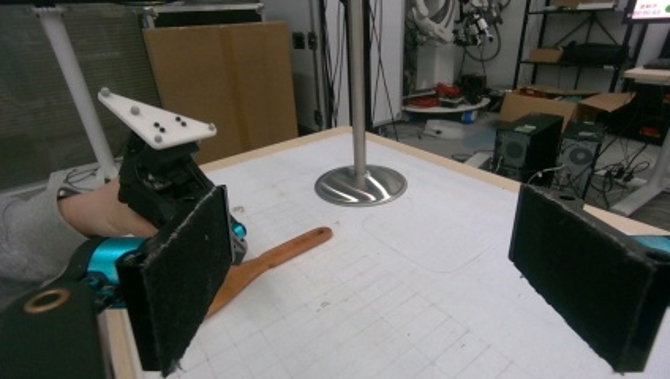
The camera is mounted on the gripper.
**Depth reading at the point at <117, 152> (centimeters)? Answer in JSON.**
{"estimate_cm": 248}

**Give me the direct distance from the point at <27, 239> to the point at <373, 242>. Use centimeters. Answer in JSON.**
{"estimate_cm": 35}

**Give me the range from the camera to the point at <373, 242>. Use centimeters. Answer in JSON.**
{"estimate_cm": 41}

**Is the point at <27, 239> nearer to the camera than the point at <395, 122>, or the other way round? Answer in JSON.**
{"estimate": "point at <27, 239>"}

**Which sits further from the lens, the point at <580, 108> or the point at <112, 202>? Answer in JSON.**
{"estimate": "point at <580, 108>"}

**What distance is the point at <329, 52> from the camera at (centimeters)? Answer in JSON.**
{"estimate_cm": 182}

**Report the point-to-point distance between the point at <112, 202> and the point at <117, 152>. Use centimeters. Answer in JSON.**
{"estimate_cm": 257}

